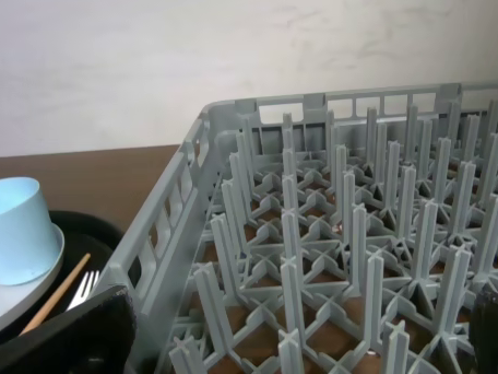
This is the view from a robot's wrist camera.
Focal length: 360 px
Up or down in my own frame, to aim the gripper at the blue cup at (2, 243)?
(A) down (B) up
A

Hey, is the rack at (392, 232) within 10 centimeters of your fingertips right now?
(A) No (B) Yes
A

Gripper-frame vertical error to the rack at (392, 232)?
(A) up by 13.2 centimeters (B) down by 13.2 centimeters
B

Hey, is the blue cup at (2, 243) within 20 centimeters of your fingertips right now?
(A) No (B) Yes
A

